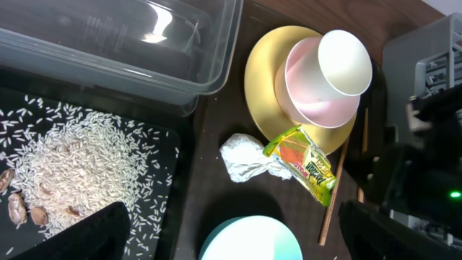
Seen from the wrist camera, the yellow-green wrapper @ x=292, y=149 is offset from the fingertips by 7.1 cm right.
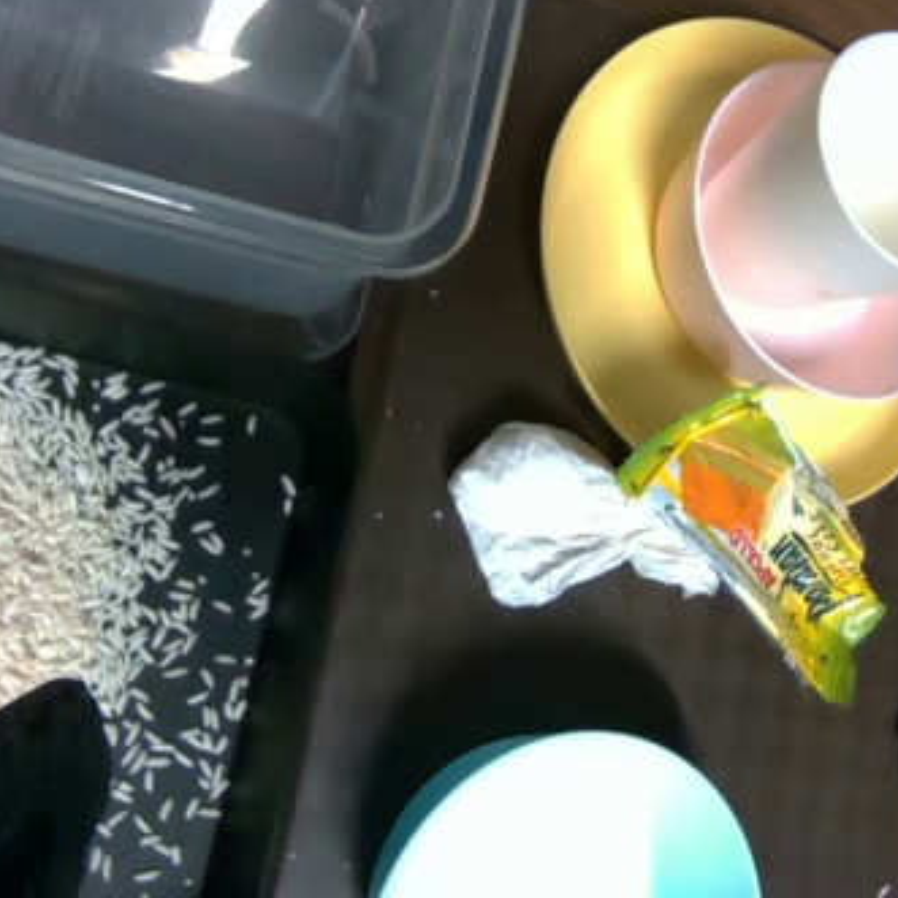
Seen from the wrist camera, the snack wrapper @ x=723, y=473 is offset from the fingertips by 7.0 cm right.
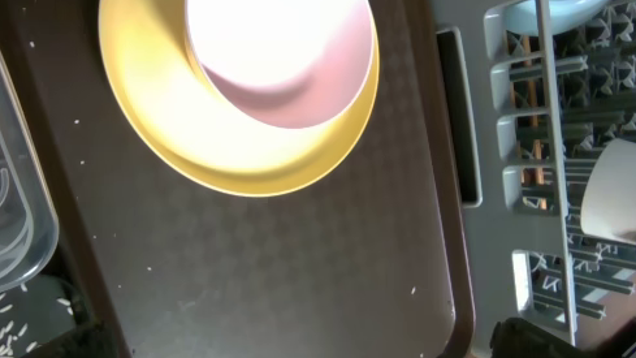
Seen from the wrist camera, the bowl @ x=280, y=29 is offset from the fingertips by 1.5 cm left.
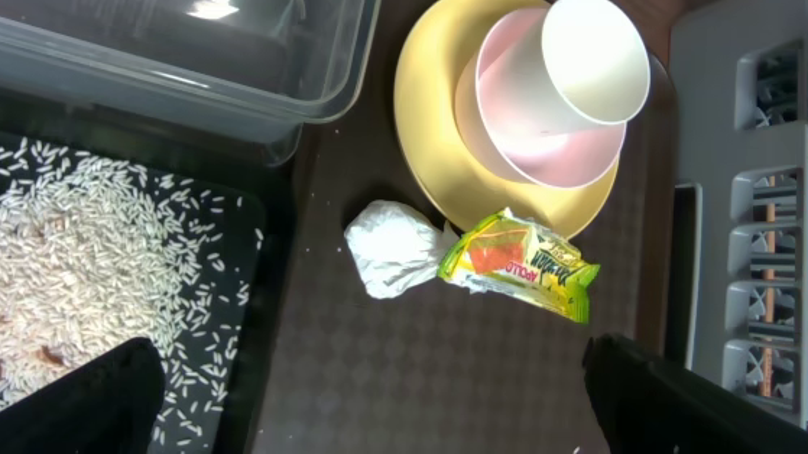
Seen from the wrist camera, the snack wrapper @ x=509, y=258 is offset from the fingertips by 8.5 cm right.
